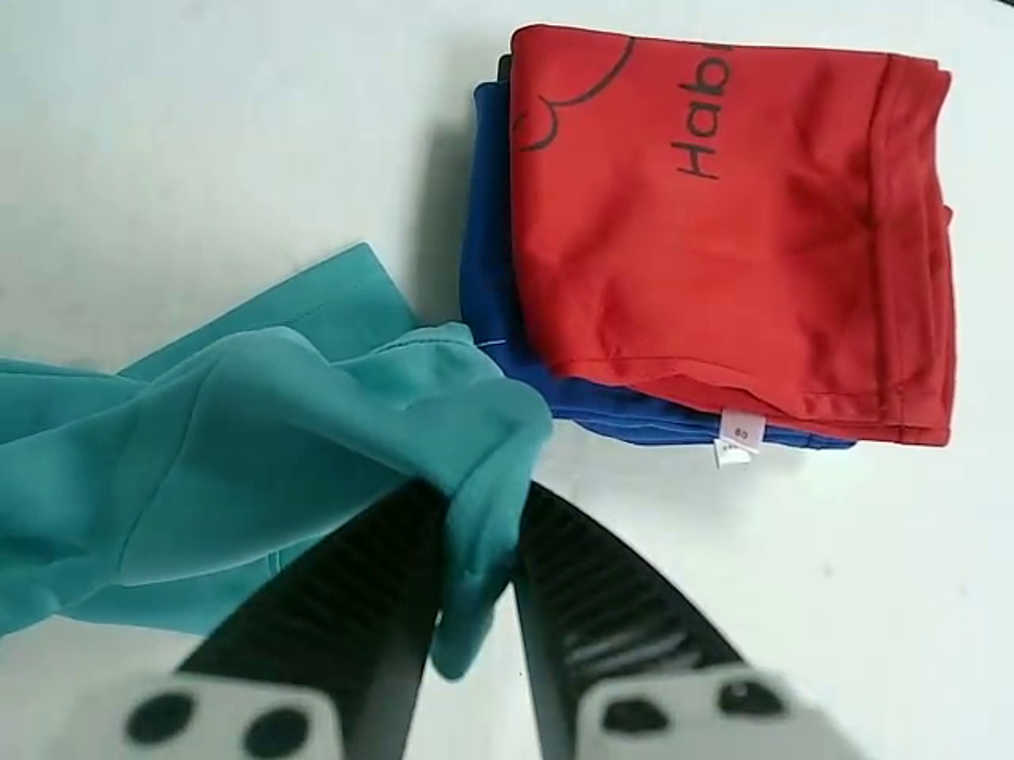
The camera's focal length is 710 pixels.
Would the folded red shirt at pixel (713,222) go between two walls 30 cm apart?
yes
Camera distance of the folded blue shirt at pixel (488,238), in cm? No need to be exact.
I'd estimate 26 cm.
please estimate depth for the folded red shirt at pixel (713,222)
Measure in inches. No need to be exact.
Estimated at 10 in.
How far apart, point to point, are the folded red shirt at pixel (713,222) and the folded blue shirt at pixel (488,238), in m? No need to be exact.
approx 0.08 m
